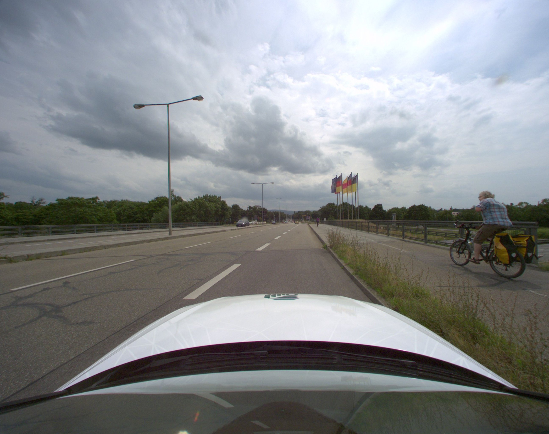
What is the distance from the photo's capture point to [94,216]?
64176 mm

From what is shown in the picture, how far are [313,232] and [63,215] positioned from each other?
8216 cm

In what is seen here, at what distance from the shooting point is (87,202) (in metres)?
63.9

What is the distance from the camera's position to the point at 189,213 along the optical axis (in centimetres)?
5507

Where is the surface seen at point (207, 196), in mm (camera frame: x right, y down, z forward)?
(-22359, -6144, 64772)

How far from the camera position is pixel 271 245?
11.8m

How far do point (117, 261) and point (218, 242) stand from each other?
6496 mm

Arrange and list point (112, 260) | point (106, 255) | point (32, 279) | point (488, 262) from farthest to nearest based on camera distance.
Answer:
1. point (106, 255)
2. point (112, 260)
3. point (32, 279)
4. point (488, 262)

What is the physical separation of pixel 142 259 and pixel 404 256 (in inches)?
371

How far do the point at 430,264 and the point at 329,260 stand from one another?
2.98 m

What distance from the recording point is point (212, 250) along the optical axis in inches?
380

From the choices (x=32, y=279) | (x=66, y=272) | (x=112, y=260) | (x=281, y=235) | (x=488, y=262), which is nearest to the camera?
(x=488, y=262)

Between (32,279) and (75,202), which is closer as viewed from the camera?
(32,279)

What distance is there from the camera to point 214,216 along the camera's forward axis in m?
63.5

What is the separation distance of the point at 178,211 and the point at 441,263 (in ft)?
181

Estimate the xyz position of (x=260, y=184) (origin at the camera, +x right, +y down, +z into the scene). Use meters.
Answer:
(-4.37, -7.71, 50.48)

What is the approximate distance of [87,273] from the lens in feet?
18.3

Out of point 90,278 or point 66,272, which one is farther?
point 66,272

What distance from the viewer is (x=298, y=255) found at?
28.1 feet

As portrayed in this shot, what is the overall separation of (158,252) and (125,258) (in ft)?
5.35

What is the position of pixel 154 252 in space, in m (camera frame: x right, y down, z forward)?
(-5.50, 1.60, 9.14)

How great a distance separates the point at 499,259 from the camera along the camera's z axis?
4.43m

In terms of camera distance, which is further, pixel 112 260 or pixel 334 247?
pixel 334 247
